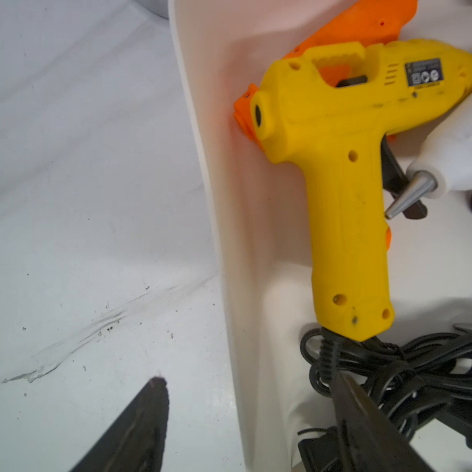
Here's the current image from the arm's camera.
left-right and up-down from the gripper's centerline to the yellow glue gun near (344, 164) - 42 millimeters to the right, 64 millimeters up.
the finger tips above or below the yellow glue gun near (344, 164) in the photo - Below.
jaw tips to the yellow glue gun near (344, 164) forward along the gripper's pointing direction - 45 millimeters.
